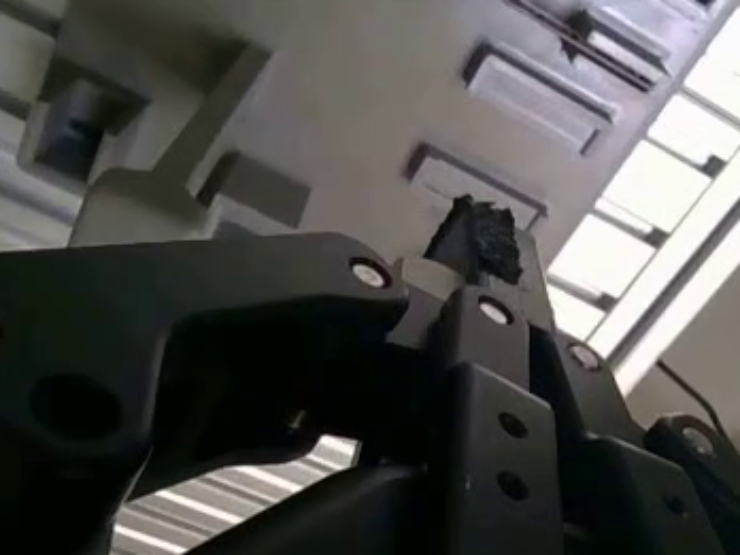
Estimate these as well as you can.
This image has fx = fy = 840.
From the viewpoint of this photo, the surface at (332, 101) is 33.5 centimetres away.
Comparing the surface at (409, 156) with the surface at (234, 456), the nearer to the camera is the surface at (234, 456).
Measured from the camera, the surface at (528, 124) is 32.7 centimetres away.
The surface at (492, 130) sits 33.3 centimetres from the camera.
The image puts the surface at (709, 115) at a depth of 33.0 centimetres.
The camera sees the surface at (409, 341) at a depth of 11.1 centimetres.
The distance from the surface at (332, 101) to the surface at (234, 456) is 25.0 centimetres.
